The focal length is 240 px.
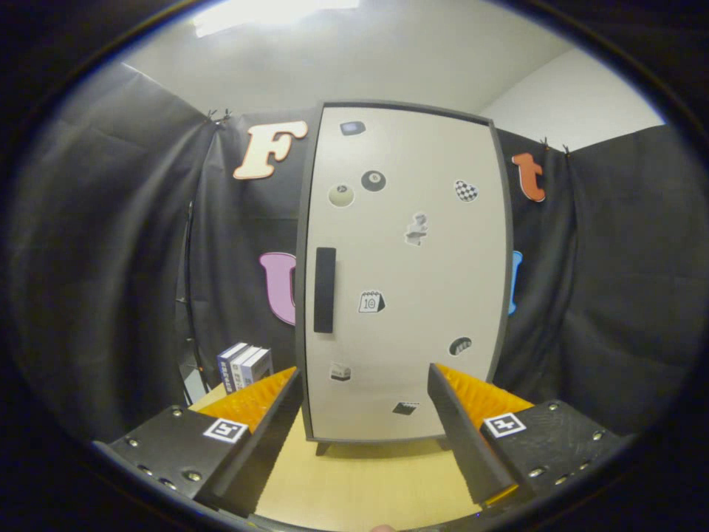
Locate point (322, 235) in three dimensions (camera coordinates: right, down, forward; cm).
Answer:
(-5.4, -5.9, 39.7)

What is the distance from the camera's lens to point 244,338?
0.859 meters

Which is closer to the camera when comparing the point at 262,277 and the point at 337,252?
the point at 337,252

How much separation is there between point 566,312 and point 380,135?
3.799ft

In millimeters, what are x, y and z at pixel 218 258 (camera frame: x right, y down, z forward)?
(-547, -37, 865)

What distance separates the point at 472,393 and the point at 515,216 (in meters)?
1.003

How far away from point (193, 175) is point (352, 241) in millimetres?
915

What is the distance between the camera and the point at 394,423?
0.411m

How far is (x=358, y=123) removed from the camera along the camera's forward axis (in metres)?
0.394

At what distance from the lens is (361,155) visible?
0.393 meters

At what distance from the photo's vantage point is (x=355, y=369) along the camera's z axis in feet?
1.327

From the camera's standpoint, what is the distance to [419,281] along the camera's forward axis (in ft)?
1.290

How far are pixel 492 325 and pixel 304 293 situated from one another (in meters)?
0.349

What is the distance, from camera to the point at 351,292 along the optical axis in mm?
398

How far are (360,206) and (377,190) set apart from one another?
0.044m

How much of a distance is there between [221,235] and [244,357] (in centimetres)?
56.1

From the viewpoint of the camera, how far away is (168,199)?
2.344ft

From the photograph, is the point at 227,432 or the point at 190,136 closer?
the point at 227,432

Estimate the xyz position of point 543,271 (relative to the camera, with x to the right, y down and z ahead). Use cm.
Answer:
(81.8, 1.8, 82.2)

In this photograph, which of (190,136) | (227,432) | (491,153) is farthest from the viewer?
(190,136)

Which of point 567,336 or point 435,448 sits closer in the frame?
point 435,448

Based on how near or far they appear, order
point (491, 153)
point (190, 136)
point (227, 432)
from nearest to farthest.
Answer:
point (227, 432), point (491, 153), point (190, 136)

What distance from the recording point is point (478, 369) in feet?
1.289
